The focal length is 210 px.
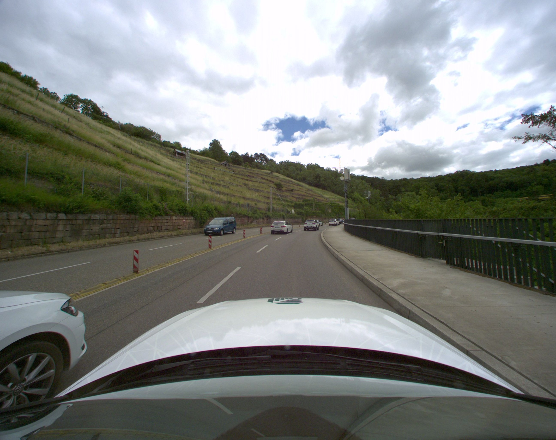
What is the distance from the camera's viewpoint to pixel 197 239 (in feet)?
54.7

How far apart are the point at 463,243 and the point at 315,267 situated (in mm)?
3967

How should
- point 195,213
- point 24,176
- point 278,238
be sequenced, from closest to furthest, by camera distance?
point 24,176 < point 278,238 < point 195,213

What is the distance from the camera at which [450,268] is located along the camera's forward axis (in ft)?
17.9

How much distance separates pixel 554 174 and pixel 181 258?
54.9ft

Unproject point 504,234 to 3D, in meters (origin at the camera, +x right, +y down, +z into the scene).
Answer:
(4.65, 0.32, 4.34)

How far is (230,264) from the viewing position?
7258mm

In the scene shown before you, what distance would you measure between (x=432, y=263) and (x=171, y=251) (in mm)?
10949

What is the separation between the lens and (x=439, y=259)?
6.59 meters

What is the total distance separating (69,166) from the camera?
43.9 ft

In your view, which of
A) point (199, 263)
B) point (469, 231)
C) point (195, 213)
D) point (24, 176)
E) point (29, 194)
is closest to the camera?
point (469, 231)

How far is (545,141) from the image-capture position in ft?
28.0

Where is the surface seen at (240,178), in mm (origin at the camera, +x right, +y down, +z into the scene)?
(-15000, -14487, 75862)

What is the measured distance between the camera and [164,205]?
1772cm

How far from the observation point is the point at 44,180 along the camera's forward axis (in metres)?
11.2

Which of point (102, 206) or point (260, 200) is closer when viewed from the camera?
point (102, 206)

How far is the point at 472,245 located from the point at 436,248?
49.7 inches

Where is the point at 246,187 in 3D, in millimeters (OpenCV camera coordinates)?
(-11761, -10390, 68901)

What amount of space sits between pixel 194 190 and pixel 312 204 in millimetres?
50617

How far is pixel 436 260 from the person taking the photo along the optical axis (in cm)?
650

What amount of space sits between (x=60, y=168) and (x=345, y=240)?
17.5 metres

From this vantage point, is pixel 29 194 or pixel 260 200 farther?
pixel 260 200

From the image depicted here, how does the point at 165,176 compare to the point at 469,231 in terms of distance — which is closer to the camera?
the point at 469,231
